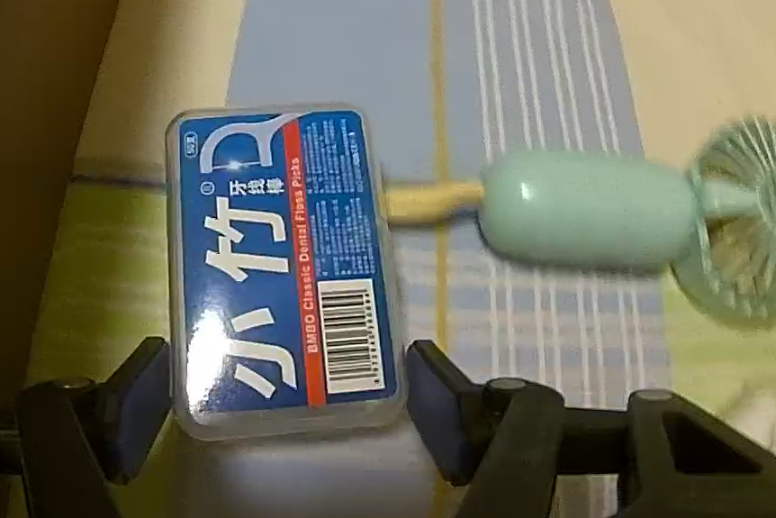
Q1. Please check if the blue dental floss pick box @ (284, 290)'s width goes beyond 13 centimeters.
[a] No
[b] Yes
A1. a

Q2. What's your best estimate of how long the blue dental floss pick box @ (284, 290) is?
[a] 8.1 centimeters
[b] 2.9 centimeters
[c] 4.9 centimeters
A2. a

